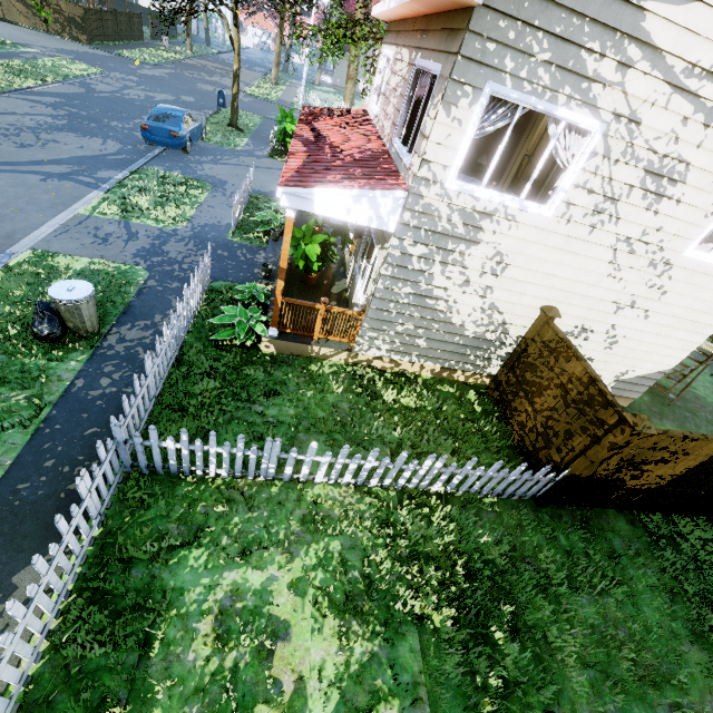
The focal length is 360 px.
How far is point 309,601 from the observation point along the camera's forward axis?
4562 millimetres

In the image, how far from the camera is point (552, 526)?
6.20m

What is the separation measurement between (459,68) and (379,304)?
3.78 meters

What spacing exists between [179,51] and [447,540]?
5194 cm

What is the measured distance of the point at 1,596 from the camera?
395cm

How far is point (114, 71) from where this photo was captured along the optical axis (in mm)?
23797

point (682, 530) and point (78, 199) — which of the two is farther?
point (78, 199)

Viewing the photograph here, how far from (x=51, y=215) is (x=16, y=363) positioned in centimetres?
600

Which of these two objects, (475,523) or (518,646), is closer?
(518,646)

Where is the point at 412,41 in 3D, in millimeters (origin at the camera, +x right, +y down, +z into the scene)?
(1107, -6190, 7012)

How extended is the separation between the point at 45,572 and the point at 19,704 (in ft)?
4.07

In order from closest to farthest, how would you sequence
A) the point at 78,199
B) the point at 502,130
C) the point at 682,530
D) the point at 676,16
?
the point at 676,16
the point at 682,530
the point at 502,130
the point at 78,199

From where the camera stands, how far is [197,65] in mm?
35062

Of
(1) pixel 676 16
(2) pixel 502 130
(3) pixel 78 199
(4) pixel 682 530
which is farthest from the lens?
(3) pixel 78 199

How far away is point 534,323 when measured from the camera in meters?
7.51

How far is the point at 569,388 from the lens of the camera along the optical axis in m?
6.42

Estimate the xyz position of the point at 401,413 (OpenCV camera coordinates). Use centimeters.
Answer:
(95, 121, 752)

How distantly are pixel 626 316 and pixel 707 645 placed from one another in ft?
19.1

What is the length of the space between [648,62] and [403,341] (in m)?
5.53

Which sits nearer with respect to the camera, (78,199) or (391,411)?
(391,411)

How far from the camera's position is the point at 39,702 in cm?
343

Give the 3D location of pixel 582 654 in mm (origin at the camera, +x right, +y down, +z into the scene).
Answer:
(3120, 4121, 4930)

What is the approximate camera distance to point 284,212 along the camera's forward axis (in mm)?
12961
